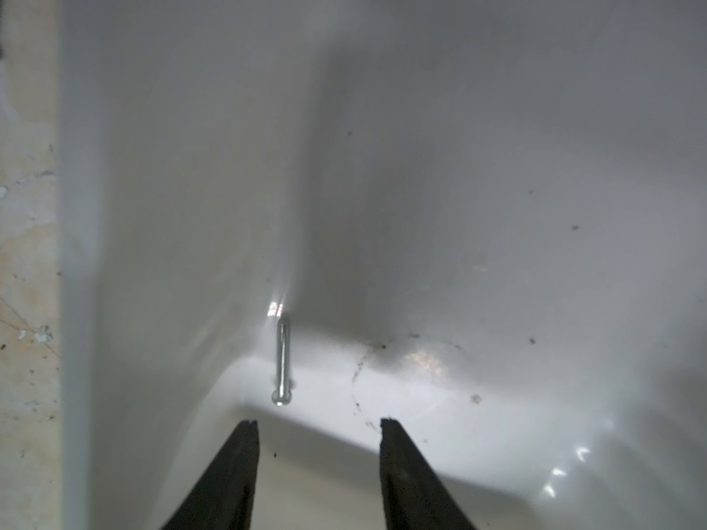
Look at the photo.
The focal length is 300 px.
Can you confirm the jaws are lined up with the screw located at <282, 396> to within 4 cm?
Yes
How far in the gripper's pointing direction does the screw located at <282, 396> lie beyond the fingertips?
About 2.4 cm
